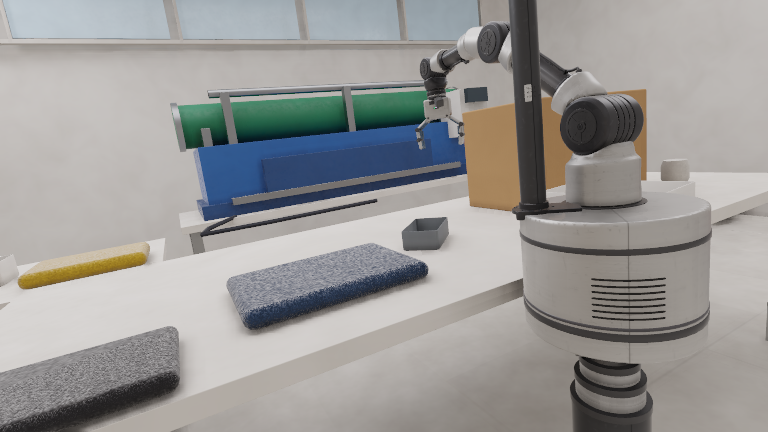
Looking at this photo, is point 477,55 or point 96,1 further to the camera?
point 96,1

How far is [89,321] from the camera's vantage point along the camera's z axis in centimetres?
109.3

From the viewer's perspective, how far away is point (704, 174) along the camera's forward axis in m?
2.184

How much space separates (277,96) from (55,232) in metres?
2.755

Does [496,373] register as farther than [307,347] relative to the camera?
Yes

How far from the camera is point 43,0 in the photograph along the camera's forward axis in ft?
12.444

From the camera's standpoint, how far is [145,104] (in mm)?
4317

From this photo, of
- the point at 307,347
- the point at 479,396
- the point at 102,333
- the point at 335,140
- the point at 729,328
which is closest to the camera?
the point at 307,347

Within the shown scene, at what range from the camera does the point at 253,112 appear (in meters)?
3.042

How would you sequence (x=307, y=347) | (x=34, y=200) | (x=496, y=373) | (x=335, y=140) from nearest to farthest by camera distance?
(x=307, y=347)
(x=496, y=373)
(x=335, y=140)
(x=34, y=200)

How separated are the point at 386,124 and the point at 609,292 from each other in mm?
3112

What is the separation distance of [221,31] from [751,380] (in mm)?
5248

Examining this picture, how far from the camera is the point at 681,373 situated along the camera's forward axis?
6.178 ft

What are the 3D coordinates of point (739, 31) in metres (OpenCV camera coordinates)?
(3.617, -1.877, 4.068)

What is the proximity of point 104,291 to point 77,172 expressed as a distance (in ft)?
11.752

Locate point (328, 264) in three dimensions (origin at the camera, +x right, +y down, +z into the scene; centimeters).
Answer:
(-16.3, 14.3, 117.6)

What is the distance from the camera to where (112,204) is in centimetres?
427.2

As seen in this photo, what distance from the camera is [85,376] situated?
707 mm

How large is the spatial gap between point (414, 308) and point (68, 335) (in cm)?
87.8

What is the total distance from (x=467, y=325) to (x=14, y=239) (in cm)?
440.7

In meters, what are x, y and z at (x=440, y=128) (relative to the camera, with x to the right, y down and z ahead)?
(0.510, -0.789, 3.606)

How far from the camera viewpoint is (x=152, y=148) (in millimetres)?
4389
